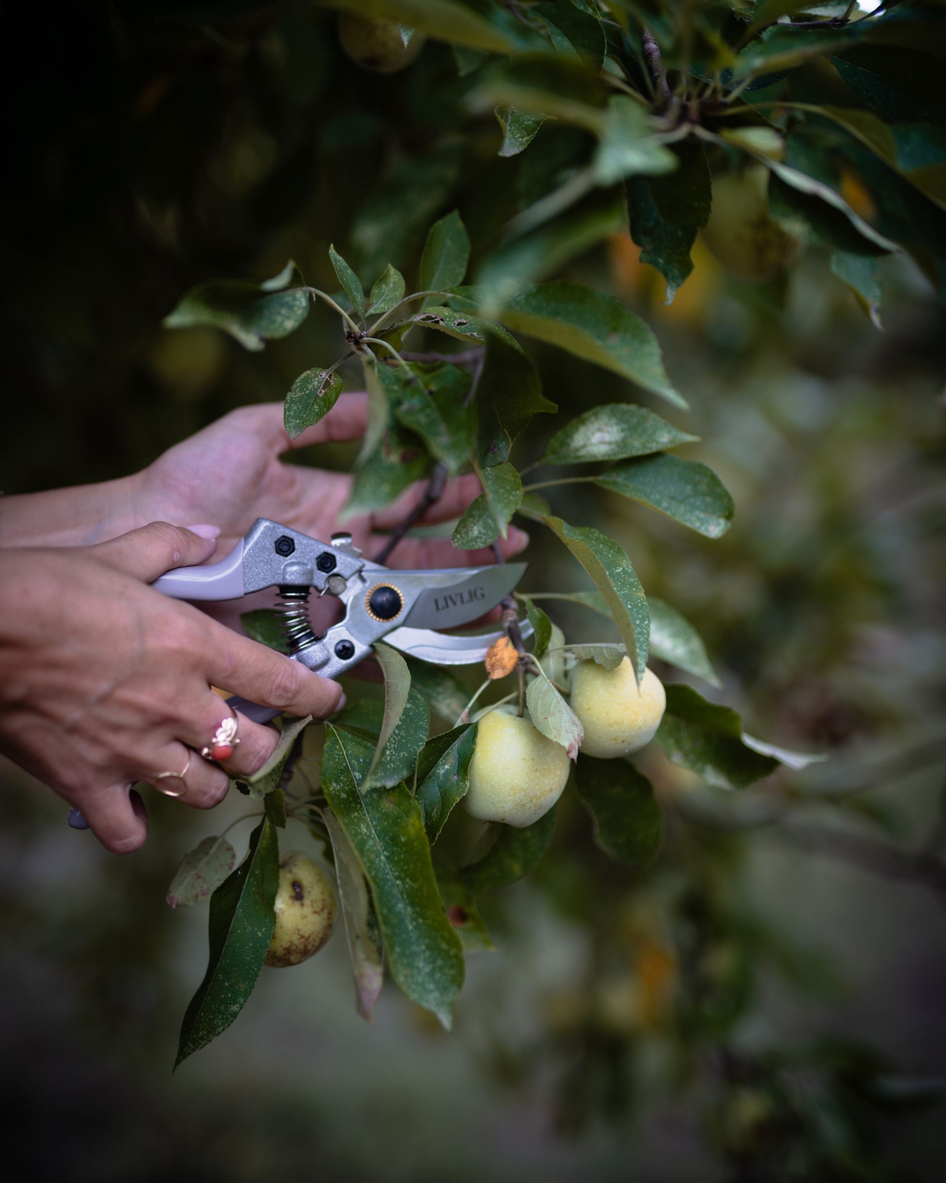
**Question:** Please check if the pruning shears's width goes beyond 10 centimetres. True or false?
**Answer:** false

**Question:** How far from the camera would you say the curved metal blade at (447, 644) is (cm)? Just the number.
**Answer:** 44.4

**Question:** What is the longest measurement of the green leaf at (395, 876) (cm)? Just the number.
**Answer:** 11.5

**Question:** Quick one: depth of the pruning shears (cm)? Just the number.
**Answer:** 44.5

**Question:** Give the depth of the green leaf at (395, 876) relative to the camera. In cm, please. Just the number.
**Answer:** 37.6

